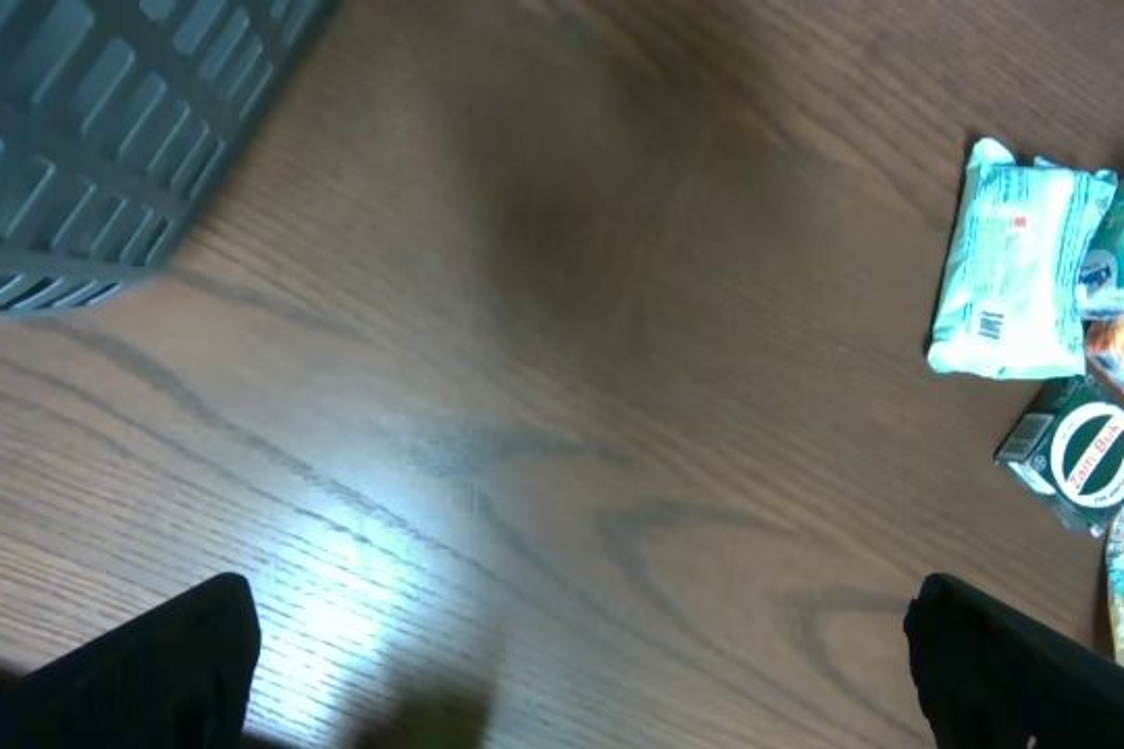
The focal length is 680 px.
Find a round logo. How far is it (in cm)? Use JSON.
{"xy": [1097, 440], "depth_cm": 35.7}
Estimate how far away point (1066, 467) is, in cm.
35.4
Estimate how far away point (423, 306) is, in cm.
32.6
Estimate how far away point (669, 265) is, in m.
0.344
